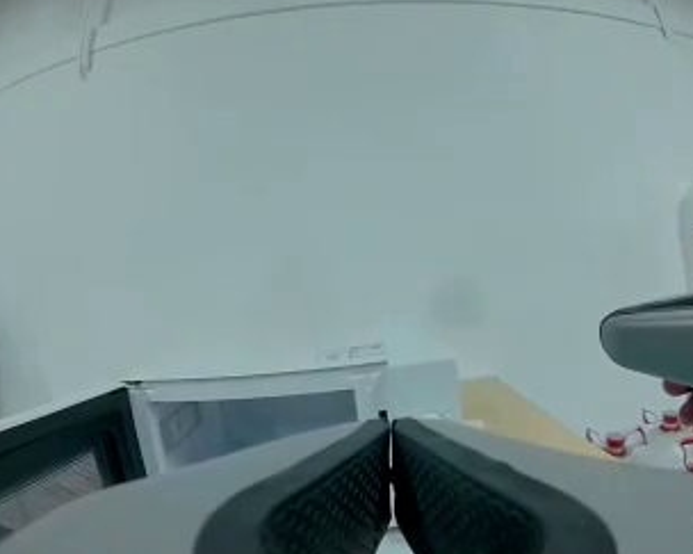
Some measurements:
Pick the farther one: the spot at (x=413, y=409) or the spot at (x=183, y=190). the spot at (x=183, y=190)
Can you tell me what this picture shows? A gripper with dark textured fingers points toward an open white microwave-like appliance against a large pale wall, with a tan surface and some small red-and-white items off to the right.
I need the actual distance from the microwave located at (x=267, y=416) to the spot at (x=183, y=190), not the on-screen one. 780 mm
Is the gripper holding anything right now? No, its dark fingers are closed together with nothing visibly held between them.
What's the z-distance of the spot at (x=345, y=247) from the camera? 1050 mm
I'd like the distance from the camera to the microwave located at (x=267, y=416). 680 mm
